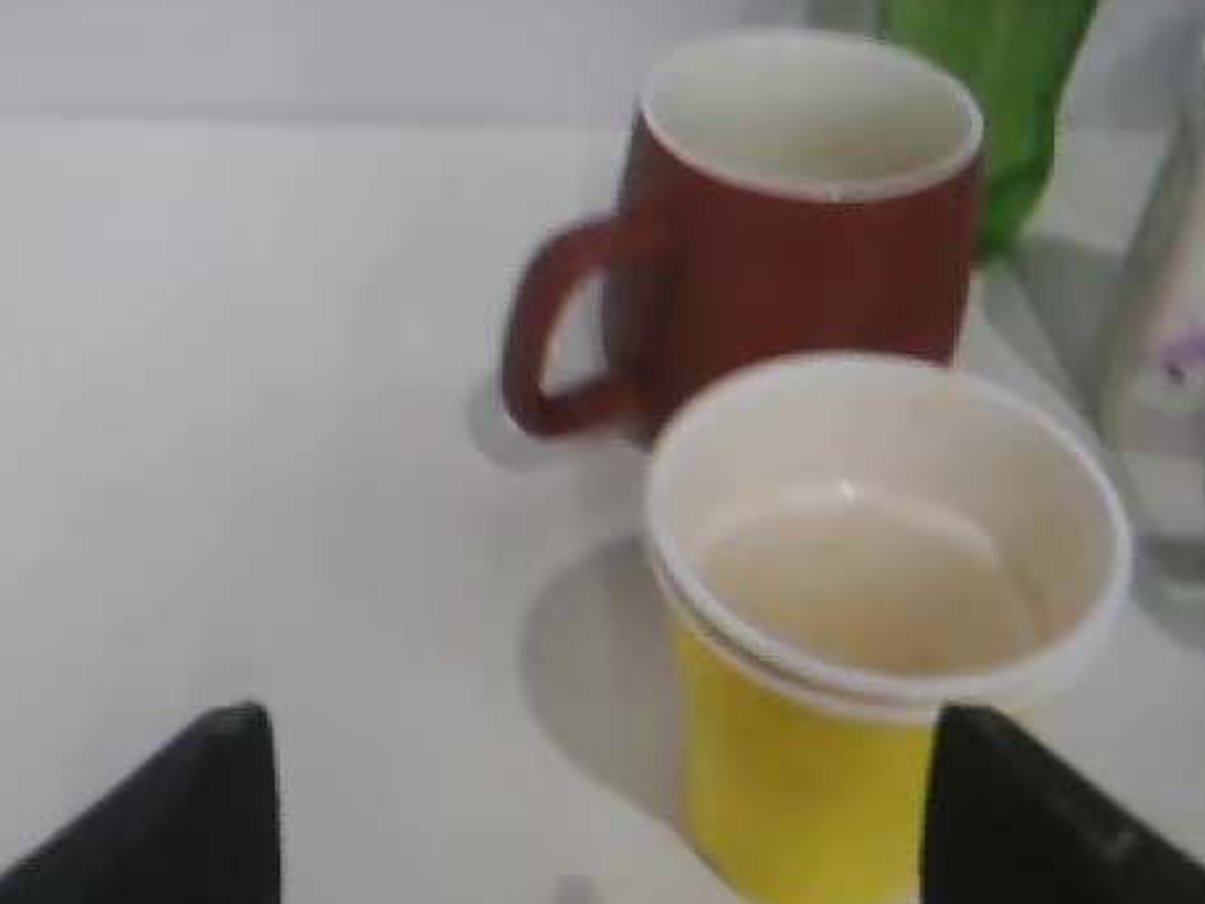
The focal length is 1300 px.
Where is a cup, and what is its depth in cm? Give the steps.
Position in the image: (706, 255)
Opposite edges: (564, 232), (973, 232)
Span in pixels = 973 - 564 = 409 px
Real span ≈ 8.8 cm
Depth = focal length * real span / span in pixels = 1300 * 8.8 / 409 = 28.0 cm
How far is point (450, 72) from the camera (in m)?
0.451
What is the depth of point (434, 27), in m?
0.441
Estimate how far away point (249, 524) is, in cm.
30.4
